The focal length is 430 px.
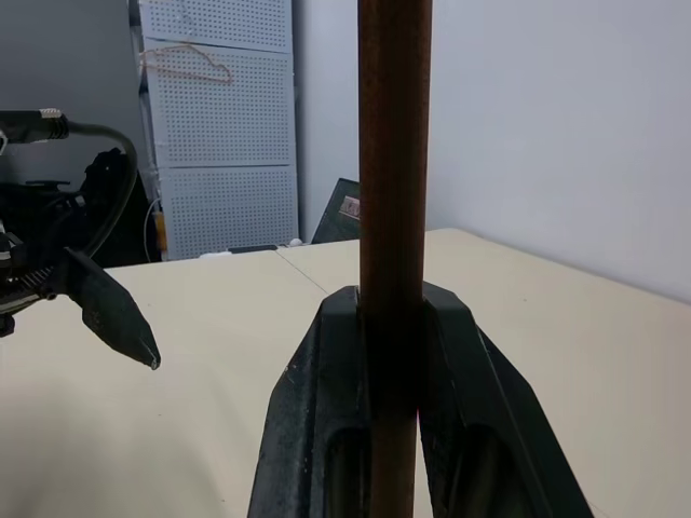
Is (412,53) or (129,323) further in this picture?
(129,323)

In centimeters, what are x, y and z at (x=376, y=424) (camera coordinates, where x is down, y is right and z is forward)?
(3.3, 0.7, 8.5)

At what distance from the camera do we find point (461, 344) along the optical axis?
7.0 centimetres

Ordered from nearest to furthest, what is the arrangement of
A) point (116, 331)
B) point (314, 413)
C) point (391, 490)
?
point (314, 413) → point (391, 490) → point (116, 331)

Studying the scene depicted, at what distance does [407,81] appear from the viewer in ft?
0.23

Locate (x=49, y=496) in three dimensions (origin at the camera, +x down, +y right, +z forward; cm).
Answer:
(13.4, -16.3, 23.6)

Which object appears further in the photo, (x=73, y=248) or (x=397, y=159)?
(x=73, y=248)

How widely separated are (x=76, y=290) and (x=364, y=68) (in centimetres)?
17.4

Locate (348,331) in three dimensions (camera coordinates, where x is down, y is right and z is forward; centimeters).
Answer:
(1.3, 0.1, 7.3)

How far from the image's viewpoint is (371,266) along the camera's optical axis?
0.08m

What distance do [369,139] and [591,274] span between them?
2.201 feet

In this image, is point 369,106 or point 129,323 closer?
point 369,106

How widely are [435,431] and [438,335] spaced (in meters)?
0.02

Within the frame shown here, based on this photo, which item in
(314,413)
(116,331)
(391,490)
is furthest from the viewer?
(116,331)

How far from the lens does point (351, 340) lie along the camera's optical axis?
71mm

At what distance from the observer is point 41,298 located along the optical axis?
185mm

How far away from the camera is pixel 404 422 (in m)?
0.09

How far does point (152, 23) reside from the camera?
108.3 cm

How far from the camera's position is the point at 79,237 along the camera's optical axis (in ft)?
0.64

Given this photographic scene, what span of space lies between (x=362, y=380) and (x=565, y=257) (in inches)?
28.26

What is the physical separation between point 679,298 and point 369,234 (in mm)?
641

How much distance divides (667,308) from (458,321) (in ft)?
1.91

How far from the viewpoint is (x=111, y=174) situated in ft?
0.66
